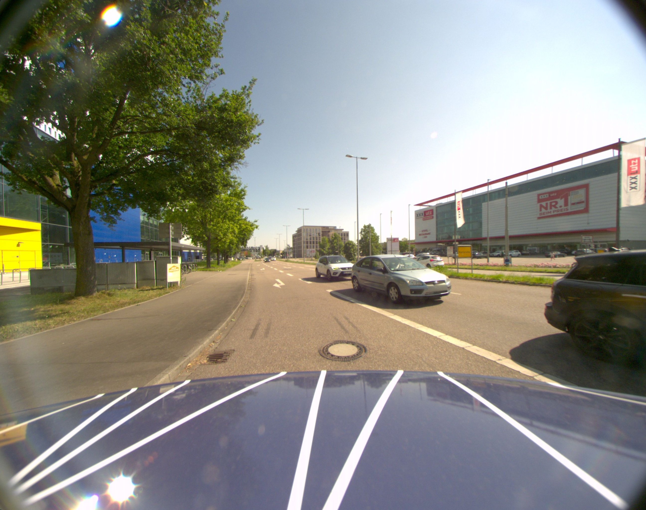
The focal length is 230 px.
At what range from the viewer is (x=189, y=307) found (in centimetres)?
722

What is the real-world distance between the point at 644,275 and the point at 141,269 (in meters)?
15.8

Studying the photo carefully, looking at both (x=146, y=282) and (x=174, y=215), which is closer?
(x=146, y=282)

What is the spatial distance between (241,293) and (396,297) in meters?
7.02

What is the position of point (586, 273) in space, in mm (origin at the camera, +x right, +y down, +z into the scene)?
(3763, 223, 3256)

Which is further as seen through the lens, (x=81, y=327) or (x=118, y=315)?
(x=118, y=315)

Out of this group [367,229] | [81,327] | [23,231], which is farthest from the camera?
[367,229]

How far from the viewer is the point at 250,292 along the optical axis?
11.4 m

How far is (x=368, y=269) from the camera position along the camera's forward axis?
8.44m

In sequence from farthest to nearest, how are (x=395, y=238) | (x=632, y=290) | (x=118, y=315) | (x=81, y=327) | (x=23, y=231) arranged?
(x=395, y=238)
(x=23, y=231)
(x=118, y=315)
(x=81, y=327)
(x=632, y=290)

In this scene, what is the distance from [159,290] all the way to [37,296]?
498 centimetres

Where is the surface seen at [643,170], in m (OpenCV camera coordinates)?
(24.85, -6.72, 17.64)

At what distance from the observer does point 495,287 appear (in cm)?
960

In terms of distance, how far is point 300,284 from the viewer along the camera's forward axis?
1347 centimetres

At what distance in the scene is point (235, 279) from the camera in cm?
1715

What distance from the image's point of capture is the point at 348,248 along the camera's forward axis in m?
72.5

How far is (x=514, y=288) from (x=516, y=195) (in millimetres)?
94345

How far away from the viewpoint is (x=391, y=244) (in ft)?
167

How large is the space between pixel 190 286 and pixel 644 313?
48.9 feet

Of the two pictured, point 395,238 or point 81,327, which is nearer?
point 81,327

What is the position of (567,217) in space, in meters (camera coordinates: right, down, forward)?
(71.16, -11.75, 66.40)

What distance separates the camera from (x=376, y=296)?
26.2ft

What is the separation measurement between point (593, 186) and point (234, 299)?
3724 inches
